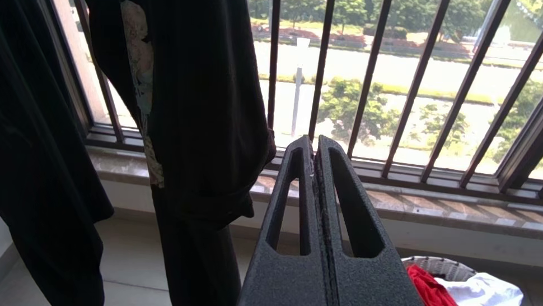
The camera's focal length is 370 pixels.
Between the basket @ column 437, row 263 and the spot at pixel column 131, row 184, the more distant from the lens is the spot at pixel column 131, row 184.
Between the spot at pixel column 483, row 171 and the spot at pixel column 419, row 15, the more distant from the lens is the spot at pixel column 483, row 171.
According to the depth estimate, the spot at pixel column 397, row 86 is 105 cm from the camera.
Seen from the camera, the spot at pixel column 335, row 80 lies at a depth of 107 cm.
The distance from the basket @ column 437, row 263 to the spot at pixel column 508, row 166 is 44 cm.
